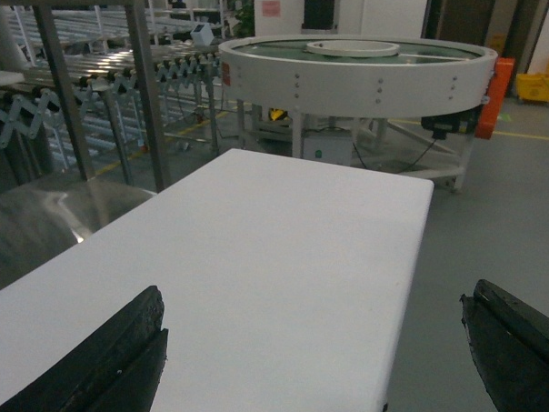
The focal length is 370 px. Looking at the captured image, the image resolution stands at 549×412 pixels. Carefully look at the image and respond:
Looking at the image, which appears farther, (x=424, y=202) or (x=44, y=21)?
(x=44, y=21)

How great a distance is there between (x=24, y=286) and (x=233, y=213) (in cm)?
33.1

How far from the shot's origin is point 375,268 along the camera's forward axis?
527 millimetres

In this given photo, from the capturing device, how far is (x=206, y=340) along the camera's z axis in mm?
418

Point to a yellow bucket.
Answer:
[536, 85]

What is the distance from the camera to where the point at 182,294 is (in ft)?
1.612

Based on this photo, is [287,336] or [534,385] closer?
[534,385]

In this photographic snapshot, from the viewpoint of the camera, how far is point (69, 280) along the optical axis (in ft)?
1.691

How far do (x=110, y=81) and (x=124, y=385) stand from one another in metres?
1.965

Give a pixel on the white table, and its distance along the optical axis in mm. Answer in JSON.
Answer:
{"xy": [286, 245], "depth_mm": 587}

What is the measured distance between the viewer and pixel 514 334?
3.18 inches

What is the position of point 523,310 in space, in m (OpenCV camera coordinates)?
(0.057, 0.024, 0.082)

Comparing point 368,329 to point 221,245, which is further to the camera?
point 221,245

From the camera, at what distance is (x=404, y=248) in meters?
0.567

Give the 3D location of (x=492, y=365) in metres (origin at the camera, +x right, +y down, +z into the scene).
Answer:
(0.055, 0.040, 0.090)

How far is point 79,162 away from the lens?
139.1cm

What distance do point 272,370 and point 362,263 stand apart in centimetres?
22.5

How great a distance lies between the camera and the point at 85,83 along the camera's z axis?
1.635 meters

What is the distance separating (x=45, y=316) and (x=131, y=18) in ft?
2.811
